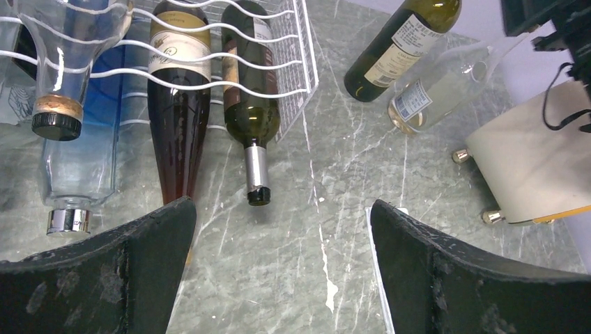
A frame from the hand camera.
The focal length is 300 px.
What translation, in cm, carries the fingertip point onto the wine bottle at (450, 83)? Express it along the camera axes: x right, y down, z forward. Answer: 24.2, -14.6, 30.2
